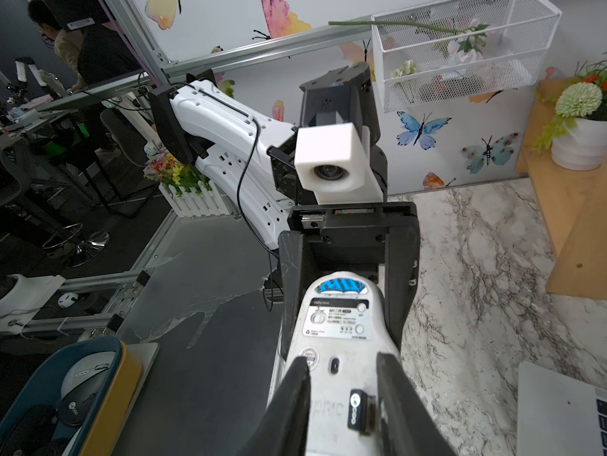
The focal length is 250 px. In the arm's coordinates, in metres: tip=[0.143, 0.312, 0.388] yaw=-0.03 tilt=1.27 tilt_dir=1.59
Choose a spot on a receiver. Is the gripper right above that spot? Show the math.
Receiver: pixel (361, 410)
Going straight down, the gripper lands at: (350, 396)
Gap right in the picture ≈ 0.005 m
Gap up in the picture ≈ -0.006 m
Picture right, in the arm's axes = (cos(yaw), sin(yaw)) = (cos(-0.03), sin(-0.03)) = (1.000, -0.030)
Picture up, in the arm's axes = (-sin(yaw), cos(yaw)) = (0.030, 1.000)
Move = gap right × picture right + gap up × picture up = 0.005 × (1.000, -0.030) + (-0.006) × (0.030, 1.000) = (0.005, -0.006) m
Goal = tip + move = (0.143, 0.312) + (0.005, -0.006) = (0.148, 0.306) m
Distance to move = √(0.005² + (-0.006)²) = 0.008 m
Lined up (within 0.02 m)? 0.008 < 0.02, so yes
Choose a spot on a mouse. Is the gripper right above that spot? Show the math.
Mouse: pixel (337, 336)
Going straight down, the gripper lands at: (350, 396)
Gap right in the picture ≈ -0.006 m
Gap up in the picture ≈ 0.028 m
Picture right, in the arm's axes = (cos(yaw), sin(yaw)) = (cos(-0.03), sin(-0.03)) = (1.000, -0.030)
Picture up, in the arm's axes = (-sin(yaw), cos(yaw)) = (0.030, 1.000)
Move = gap right × picture right + gap up × picture up = -0.006 × (1.000, -0.030) + 0.028 × (0.030, 1.000) = (-0.005, 0.028) m
Goal = tip + move = (0.143, 0.312) + (-0.005, 0.028) = (0.138, 0.340) m
Distance to move = √((-0.005)² + 0.028²) = 0.028 m
Lined up (within 0.02 m)? 0.028 ≥ 0.02, so no
